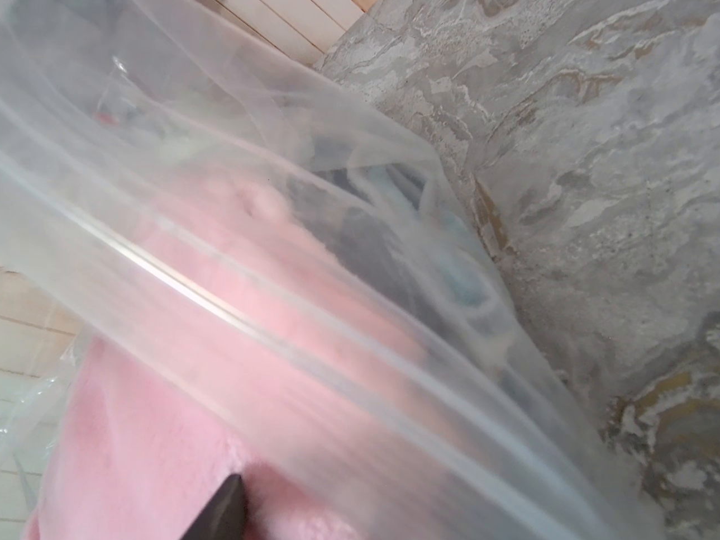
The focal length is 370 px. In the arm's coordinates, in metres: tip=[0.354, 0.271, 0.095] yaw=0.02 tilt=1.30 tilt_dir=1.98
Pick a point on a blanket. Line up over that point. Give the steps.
Blanket: pixel (134, 473)
Going straight down, the gripper lands at: (349, 495)
Gap right in the image ≈ -0.060 m
Gap up in the image ≈ 0.009 m
Image right, in the arm's axes = (cos(yaw), sin(yaw)) = (cos(0.02), sin(0.02)) = (1.000, 0.020)
Image up, in the arm's axes = (-sin(yaw), cos(yaw)) = (-0.020, 1.000)
Move = gap right × image right + gap up × image up = -0.060 × (1.000, 0.020) + 0.009 × (-0.020, 1.000) = (-0.060, 0.008) m
New position = tip + move = (0.354, 0.271) + (-0.060, 0.008) = (0.294, 0.279) m
Distance to move = √((-0.060)² + 0.008²) = 0.061 m
Lined up before the move (within 0.02 m)? 0.061 ≥ 0.02, so no
